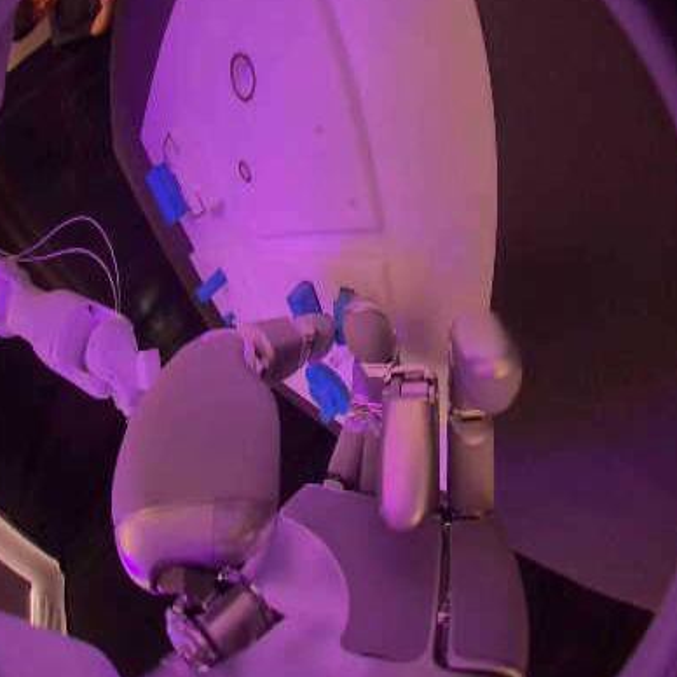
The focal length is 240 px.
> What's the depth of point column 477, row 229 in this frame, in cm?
8.4
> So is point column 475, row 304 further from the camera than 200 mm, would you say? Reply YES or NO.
NO.
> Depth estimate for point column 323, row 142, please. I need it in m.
0.093
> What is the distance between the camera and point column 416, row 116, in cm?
7.3
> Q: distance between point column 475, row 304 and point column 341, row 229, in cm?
7.3
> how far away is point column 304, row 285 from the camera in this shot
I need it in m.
0.161
